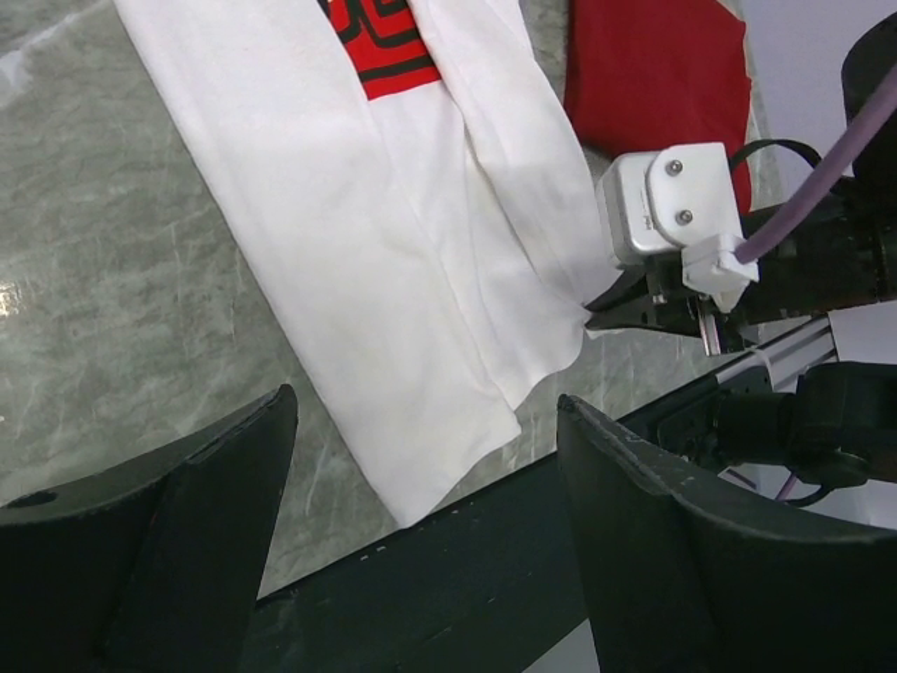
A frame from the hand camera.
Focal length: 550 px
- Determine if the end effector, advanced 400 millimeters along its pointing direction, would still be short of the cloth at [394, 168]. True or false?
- false
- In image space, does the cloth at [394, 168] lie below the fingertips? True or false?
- false
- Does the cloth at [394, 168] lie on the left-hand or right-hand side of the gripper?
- left
